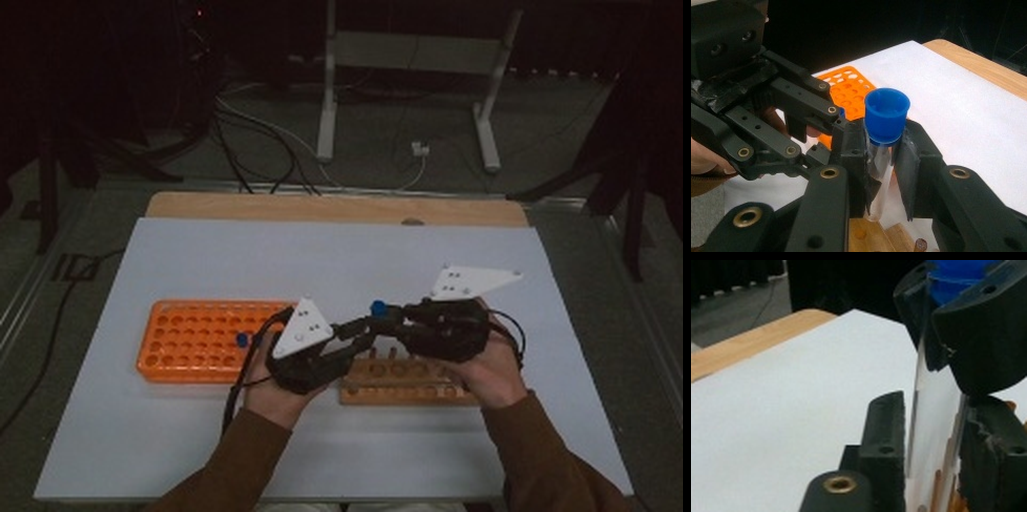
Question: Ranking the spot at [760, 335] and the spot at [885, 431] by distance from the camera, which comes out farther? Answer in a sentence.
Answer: I think the spot at [760, 335].

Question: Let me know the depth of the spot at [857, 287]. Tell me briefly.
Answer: 1.34 m from the camera.

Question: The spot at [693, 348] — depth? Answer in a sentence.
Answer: The depth is 1.78 m.

